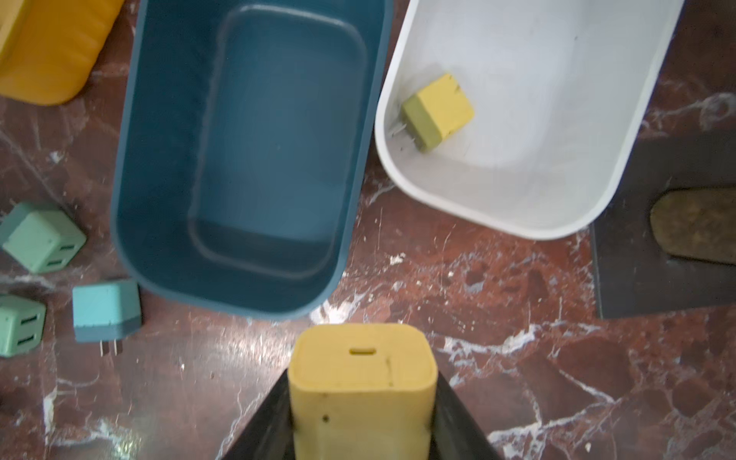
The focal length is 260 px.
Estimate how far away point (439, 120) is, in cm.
20.3
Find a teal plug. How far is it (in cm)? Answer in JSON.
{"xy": [105, 311], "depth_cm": 22.0}
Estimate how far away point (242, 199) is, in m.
0.24
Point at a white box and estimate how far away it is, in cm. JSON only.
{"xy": [597, 158], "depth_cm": 18.2}
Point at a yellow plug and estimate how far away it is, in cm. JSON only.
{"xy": [360, 358], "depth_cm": 7.8}
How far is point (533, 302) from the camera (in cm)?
23.8
